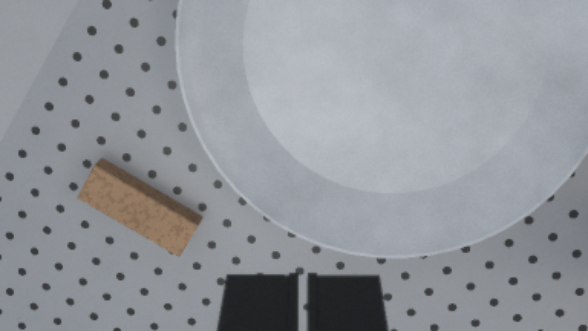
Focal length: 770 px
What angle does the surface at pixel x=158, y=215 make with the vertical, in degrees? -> 89°.
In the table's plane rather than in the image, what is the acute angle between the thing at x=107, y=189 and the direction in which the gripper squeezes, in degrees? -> 31°.
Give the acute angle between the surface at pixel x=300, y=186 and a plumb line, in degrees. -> 68°.
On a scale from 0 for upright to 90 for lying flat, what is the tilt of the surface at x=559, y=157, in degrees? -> 63°.
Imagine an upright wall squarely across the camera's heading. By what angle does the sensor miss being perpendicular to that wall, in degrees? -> 19°.
